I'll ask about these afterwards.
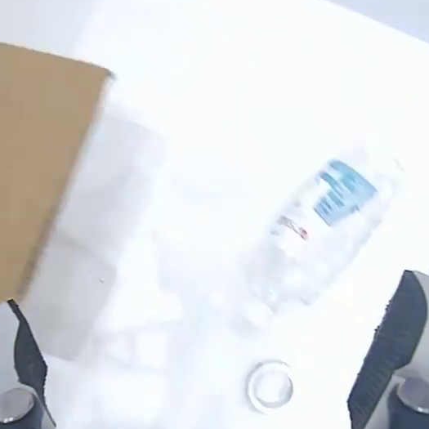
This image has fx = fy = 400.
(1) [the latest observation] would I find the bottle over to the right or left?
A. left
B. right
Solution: B
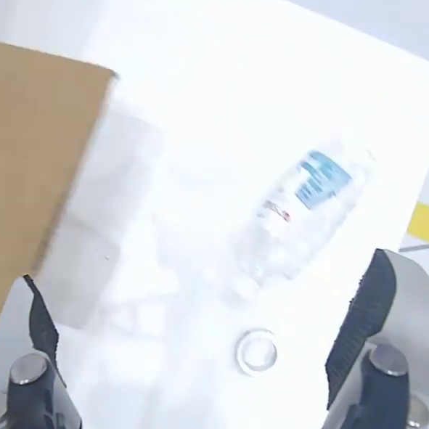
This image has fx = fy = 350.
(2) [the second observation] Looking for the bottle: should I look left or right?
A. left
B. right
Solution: B
